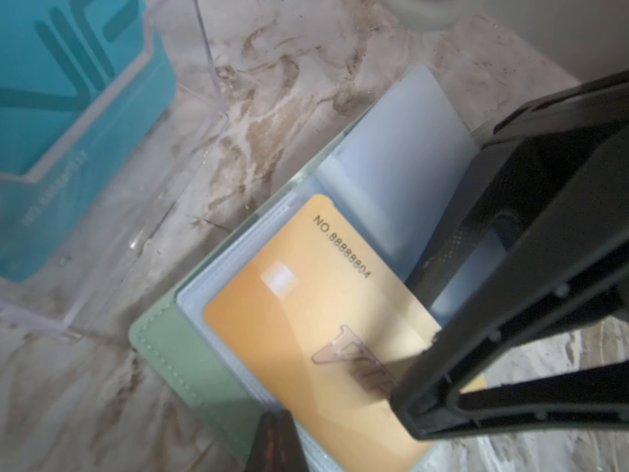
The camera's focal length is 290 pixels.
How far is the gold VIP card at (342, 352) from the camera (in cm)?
9.3
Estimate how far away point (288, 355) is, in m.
0.09
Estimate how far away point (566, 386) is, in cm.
7.3
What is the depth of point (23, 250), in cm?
8.5
